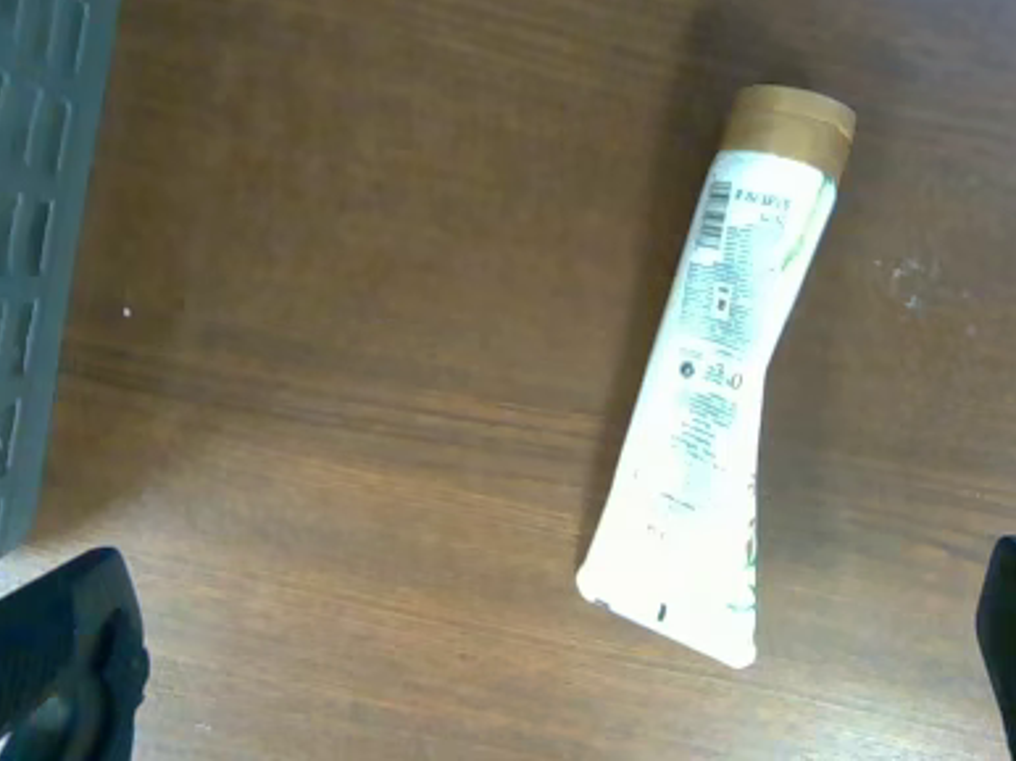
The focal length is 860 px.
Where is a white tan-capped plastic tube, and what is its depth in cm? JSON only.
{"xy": [664, 575], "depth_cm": 32.6}
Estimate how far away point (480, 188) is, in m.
0.356
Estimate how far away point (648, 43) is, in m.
0.358
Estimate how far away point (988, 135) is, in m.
0.361
